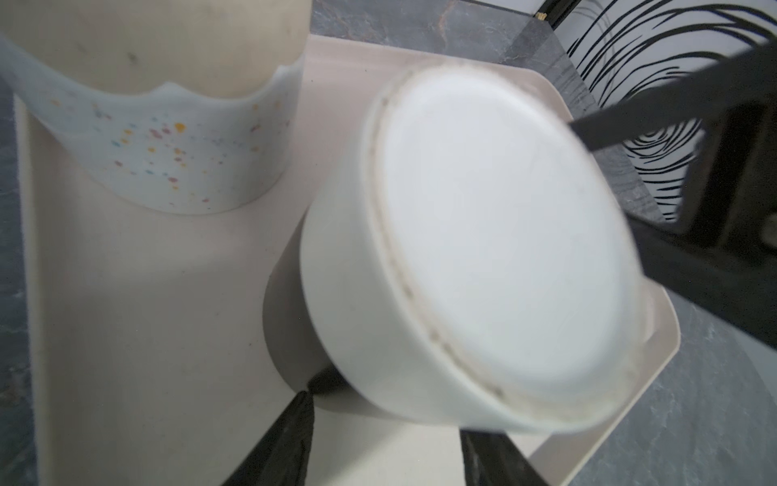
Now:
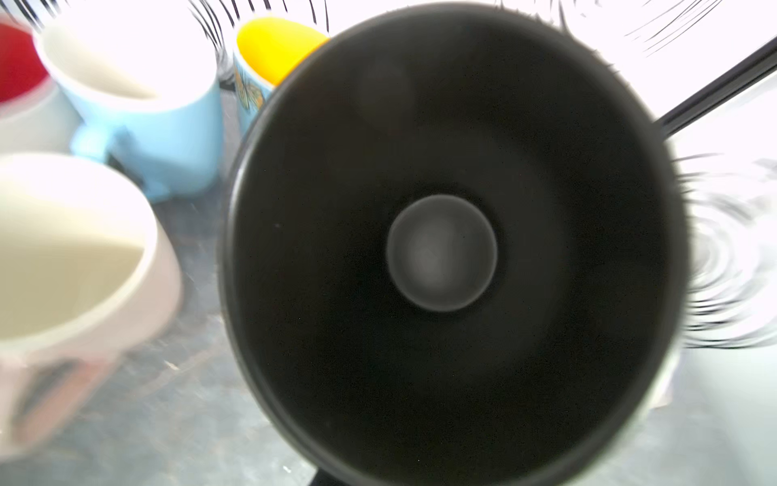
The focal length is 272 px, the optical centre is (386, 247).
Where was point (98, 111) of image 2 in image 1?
out of view
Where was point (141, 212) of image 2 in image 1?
out of view
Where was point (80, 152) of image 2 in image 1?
out of view
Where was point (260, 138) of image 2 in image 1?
moved
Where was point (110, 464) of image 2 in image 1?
out of view
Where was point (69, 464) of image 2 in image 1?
out of view
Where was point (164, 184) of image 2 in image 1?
out of view
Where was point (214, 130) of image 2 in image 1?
out of view
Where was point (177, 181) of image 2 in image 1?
out of view
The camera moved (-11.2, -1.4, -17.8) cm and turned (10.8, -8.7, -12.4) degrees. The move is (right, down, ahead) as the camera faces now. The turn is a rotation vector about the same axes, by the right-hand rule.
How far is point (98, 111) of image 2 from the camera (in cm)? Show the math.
In image 1: out of view, so can't triangulate
Depth by eye ≈ 14.8 cm
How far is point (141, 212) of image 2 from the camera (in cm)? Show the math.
In image 1: out of view, so can't triangulate
Depth by eye ≈ 13.4 cm
